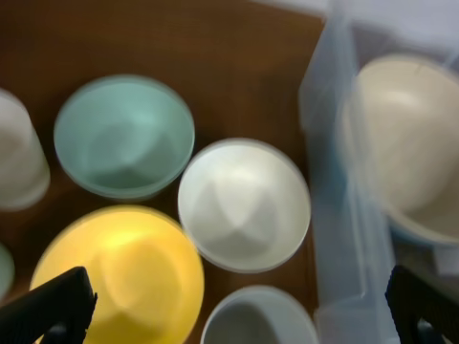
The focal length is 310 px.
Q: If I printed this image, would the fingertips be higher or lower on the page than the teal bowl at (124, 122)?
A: lower
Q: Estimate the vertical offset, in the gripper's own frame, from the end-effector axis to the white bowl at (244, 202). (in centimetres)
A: 9.8 cm down
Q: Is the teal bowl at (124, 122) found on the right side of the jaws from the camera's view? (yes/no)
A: no
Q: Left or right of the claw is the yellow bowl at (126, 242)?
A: left
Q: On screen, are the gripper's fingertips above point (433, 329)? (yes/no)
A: yes
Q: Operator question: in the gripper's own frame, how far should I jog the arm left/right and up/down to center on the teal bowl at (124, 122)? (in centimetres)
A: 12.8 cm left / 2.6 cm down
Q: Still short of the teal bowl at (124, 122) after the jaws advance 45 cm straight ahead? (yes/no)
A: no
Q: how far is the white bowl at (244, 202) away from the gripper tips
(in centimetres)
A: ~22.9 cm
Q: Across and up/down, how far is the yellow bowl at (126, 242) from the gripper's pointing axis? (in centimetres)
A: 10.5 cm left / 10.5 cm down
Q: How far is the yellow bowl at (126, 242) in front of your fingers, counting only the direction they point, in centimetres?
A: ~15.0 cm
